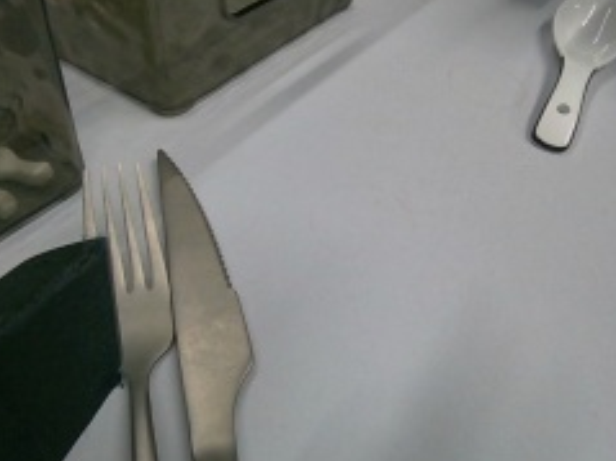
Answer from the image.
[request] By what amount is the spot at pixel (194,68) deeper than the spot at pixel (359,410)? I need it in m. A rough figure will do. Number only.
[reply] 0.07
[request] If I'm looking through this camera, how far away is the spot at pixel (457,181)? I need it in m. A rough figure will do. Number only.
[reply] 0.23
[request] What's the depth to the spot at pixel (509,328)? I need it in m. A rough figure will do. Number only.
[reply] 0.18
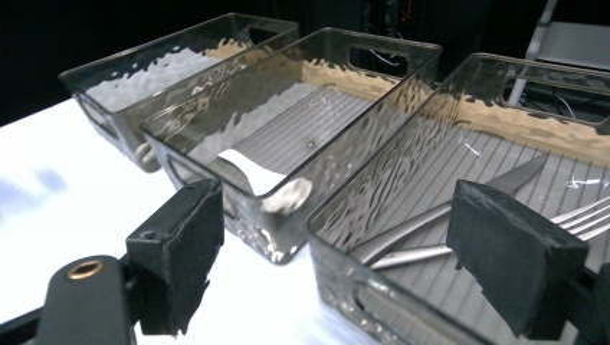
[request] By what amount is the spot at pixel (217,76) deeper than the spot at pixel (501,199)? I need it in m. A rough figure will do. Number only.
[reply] 0.26
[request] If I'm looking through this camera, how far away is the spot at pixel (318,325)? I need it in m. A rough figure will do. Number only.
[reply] 0.20
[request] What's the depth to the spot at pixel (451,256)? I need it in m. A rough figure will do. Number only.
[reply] 0.22
